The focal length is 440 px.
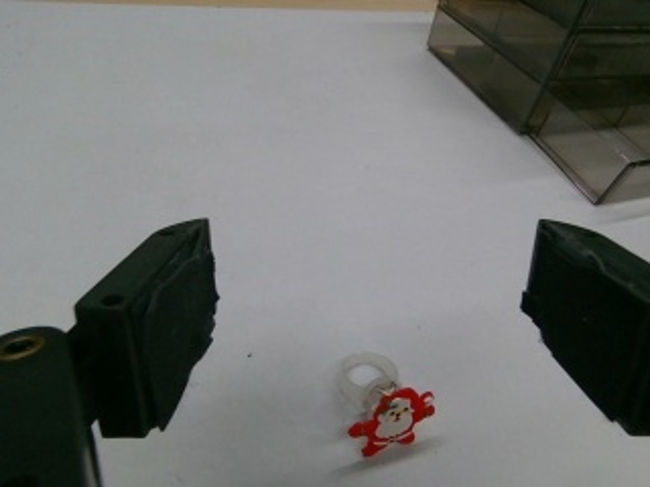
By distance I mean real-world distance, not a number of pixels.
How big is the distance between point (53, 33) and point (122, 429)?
0.32 m

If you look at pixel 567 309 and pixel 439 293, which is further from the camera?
pixel 439 293

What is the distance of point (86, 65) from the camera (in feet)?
0.92

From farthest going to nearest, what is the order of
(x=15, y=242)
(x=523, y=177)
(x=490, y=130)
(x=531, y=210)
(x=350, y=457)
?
(x=490, y=130), (x=523, y=177), (x=531, y=210), (x=15, y=242), (x=350, y=457)

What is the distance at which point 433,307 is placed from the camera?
0.595 feet

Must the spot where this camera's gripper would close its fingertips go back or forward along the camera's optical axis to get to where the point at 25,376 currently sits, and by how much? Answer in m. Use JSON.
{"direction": "back", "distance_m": 0.053}

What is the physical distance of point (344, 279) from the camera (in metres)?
0.19

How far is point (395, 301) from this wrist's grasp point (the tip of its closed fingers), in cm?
7.2

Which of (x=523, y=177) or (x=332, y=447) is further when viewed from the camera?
(x=523, y=177)

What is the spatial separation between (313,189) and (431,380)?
11.1cm

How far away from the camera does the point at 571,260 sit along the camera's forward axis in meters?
0.09

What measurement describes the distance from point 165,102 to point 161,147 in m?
0.04

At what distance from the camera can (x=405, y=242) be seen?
8.09 inches

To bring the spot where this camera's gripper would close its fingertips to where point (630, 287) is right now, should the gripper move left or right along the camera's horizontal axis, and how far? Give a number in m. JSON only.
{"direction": "right", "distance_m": 0.038}

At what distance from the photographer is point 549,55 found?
253 mm

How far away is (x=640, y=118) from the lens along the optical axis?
0.31 meters

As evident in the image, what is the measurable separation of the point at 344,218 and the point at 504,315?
3.32 inches

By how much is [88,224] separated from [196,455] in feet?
0.36

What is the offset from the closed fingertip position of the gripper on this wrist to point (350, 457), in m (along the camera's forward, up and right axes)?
(0.024, -0.060, -0.006)

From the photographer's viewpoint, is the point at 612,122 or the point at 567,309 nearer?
the point at 567,309

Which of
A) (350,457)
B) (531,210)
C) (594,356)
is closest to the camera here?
(594,356)

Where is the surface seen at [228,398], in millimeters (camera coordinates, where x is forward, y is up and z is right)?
(146, -51, -32)

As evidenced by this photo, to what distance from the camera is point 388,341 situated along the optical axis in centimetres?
16.8

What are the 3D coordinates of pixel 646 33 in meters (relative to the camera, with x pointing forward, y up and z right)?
(0.258, 0.128, 0.196)

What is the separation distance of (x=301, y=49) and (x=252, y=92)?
0.259 feet

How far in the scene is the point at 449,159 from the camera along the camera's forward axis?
0.26 metres

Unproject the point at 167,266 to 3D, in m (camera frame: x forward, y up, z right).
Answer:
(0.082, -0.004, -0.029)
